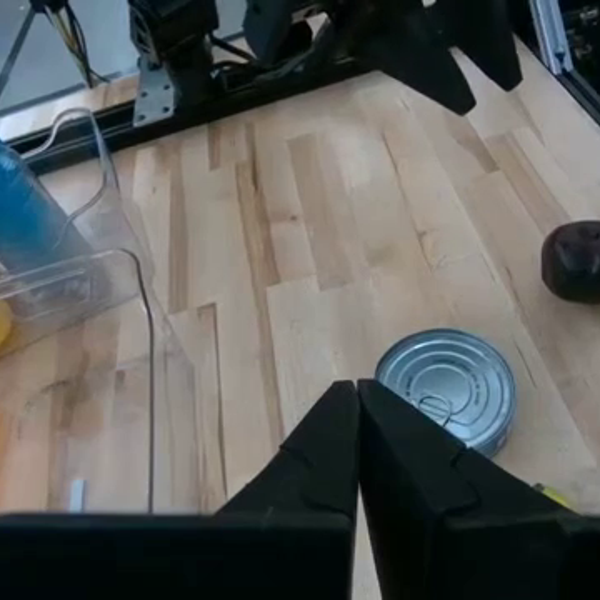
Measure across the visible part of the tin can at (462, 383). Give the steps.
Physical size ≈ 8.2 cm
Endpoints: (402, 340), (512, 419)
Apparent size = sqrt((512 - 402)^2 + (419 - 340)^2) = 135 px
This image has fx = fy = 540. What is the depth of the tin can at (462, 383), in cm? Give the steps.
Distance from the camera = focal length * physical size / apparent size = 540 * 8.2 / 135 = 32.8 cm
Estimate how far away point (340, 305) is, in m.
0.420
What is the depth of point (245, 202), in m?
0.524
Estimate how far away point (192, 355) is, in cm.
42.4
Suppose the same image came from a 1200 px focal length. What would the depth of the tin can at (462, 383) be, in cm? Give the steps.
Distance from the camera = focal length * physical size / apparent size = 1200 * 8.2 / 135 = 72.9 cm
